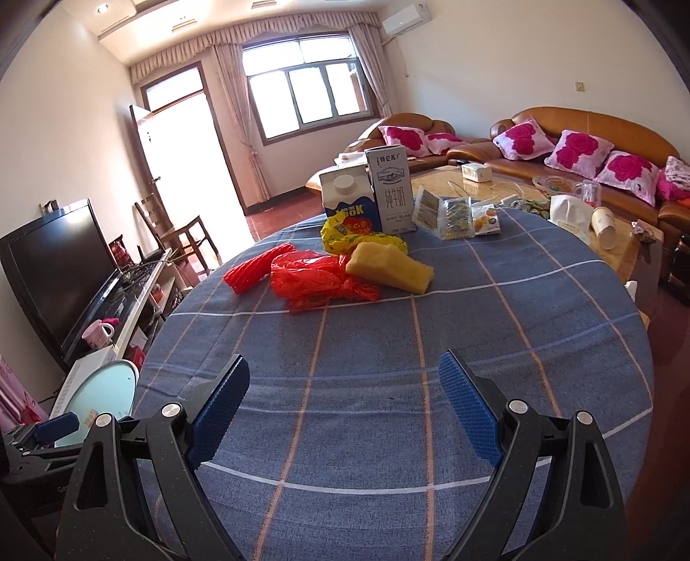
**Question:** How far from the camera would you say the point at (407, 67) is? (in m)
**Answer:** 2.83 meters

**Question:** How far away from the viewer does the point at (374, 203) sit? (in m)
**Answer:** 0.36 meters

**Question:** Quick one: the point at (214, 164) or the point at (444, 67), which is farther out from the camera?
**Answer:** The point at (214, 164)

